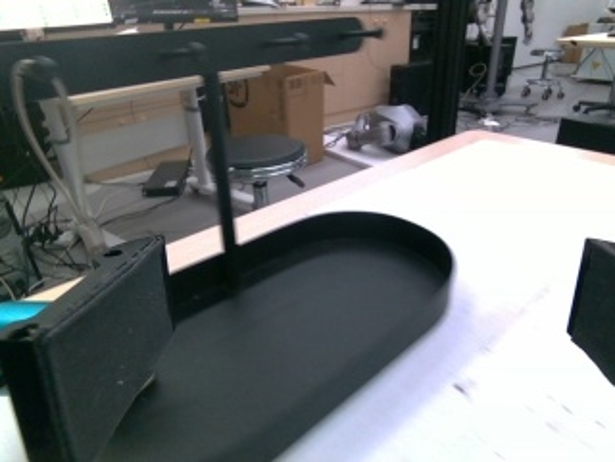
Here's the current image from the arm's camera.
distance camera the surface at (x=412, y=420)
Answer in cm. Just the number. 23.0
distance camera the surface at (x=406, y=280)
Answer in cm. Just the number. 34.4
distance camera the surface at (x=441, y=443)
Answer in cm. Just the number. 21.7
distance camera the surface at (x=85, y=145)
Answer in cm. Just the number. 162.9
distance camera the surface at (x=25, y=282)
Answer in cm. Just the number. 147.9
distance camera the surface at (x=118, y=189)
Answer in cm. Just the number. 235.5
